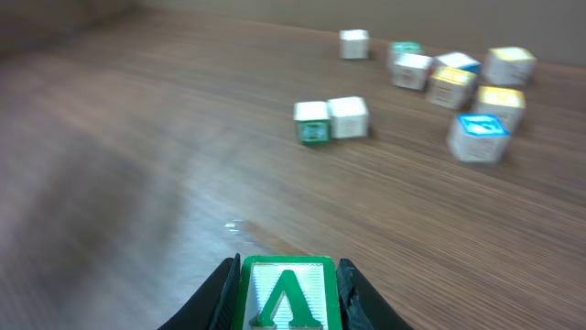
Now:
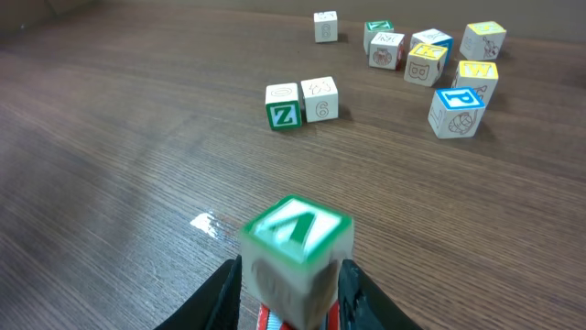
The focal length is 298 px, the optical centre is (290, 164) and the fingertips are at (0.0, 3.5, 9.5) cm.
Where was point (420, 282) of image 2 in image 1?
[435, 296]
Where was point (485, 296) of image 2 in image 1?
[497, 314]
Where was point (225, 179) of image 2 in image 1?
[258, 189]
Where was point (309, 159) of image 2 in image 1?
[335, 174]
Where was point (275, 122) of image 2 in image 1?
[304, 137]
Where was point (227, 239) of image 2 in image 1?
[261, 245]
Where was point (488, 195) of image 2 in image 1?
[505, 220]
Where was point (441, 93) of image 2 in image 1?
[462, 118]
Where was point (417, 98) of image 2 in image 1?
[441, 120]
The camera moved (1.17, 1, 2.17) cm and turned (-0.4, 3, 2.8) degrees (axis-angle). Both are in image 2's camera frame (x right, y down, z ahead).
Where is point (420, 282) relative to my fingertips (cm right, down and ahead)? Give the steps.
Same point in image 1: (435, 296)
Lens distortion: small
Corrected for the turn = (435, 296) rotated by (0.4, -3, -2.8) degrees = (422, 284)
Parallax in x = 422 - 420 = 2 px, too small to triangulate
Depth ~ 17.0 cm
Right of the camera = (x - centre x) * depth / focal length = (420 - 290) * 17.0 / 298 = 7.4 cm
Down from the camera = (y - centre y) * depth / focal length = (282 - 164) * 17.0 / 298 = 6.7 cm
From the fingertips = (right, down, depth) - fingertips = (7.4, 6.7, 17.0) - (0.0, 3.5, 9.5) = (7.4, 3.2, 7.5) cm
Between the fingers? no
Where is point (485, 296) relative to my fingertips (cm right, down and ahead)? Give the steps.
Same point in image 1: (497, 314)
Lens distortion: small
Corrected for the turn = (497, 314) rotated by (0.4, -3, -2.8) degrees = (481, 297)
Parallax in x = 481 - 485 = -4 px, too small to triangulate
Depth ~ 16.1 cm
Right of the camera ~ 10.7 cm
Down from the camera ~ 7.2 cm
From the fingertips = (right, down, depth) - fingertips = (10.7, 7.2, 16.1) - (0.0, 3.5, 9.5) = (10.7, 3.7, 6.6) cm
Between the fingers? no
